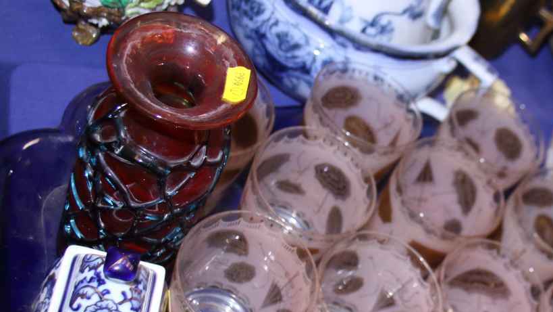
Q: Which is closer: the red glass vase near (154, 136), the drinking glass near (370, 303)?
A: The red glass vase is closer to the camera.
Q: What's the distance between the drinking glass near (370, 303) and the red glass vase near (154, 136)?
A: Estimated: 22.5 cm.
